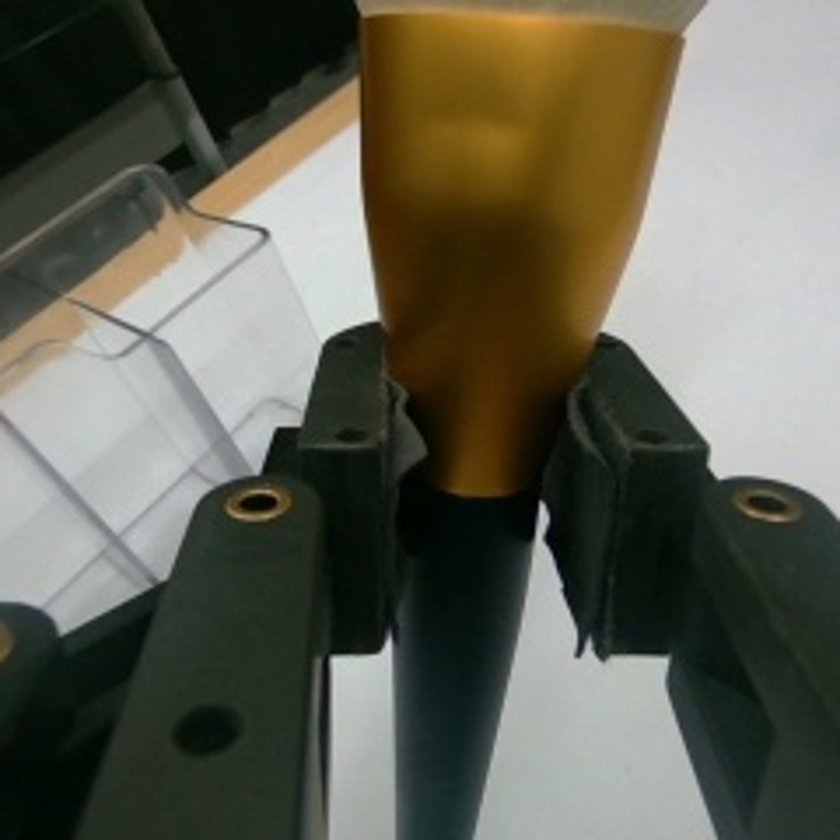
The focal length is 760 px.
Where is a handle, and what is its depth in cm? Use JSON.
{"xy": [470, 579], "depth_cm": 10.1}
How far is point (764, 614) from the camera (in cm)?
6.2
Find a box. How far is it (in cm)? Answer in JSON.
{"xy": [26, 435], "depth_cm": 17.4}
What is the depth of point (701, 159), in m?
0.335
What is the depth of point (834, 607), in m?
0.062
